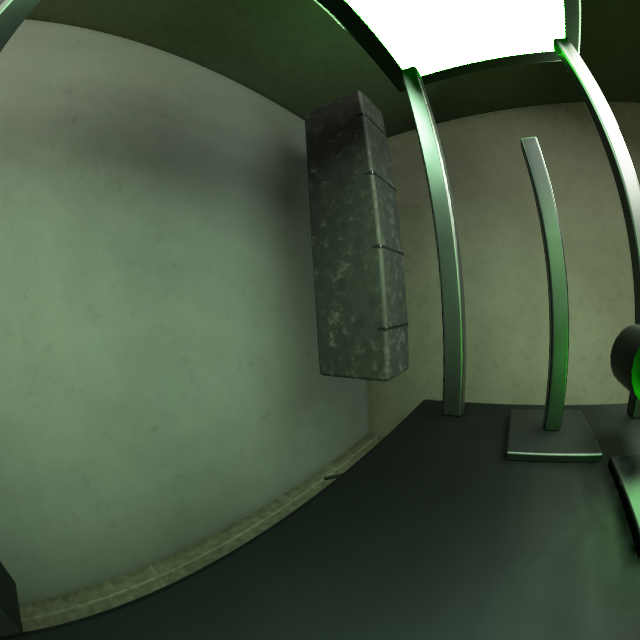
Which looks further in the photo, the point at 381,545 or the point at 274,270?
the point at 274,270

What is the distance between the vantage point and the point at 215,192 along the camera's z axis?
49.02 inches

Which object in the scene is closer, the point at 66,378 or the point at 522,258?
the point at 66,378

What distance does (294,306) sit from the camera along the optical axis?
1.685 meters

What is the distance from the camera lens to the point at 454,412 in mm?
718

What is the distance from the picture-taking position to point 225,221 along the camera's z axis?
130.0 centimetres

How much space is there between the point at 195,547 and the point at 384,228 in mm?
1769

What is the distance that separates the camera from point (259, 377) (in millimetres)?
1453

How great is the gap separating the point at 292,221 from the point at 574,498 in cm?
177.5

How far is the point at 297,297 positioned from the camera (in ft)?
5.603

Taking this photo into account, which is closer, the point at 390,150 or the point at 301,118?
the point at 301,118

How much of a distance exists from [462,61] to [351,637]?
1354mm

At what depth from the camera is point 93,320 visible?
814mm

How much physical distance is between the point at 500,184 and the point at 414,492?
2.025 metres

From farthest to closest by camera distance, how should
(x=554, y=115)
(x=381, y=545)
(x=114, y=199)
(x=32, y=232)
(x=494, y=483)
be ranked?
(x=554, y=115) → (x=114, y=199) → (x=32, y=232) → (x=494, y=483) → (x=381, y=545)

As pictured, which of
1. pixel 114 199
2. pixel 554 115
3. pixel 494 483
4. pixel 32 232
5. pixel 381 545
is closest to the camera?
pixel 381 545

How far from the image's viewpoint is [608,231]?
112.4 centimetres

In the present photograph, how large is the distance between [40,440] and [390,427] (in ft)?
7.612

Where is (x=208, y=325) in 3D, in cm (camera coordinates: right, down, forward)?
(-50.2, 2.5, 122.6)

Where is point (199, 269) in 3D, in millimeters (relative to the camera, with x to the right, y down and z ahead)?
(-538, -226, 1191)

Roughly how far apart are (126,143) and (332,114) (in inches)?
40.35

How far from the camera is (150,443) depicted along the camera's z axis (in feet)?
3.136

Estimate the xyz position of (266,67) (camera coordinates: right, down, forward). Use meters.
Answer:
(-0.311, -1.470, 1.193)
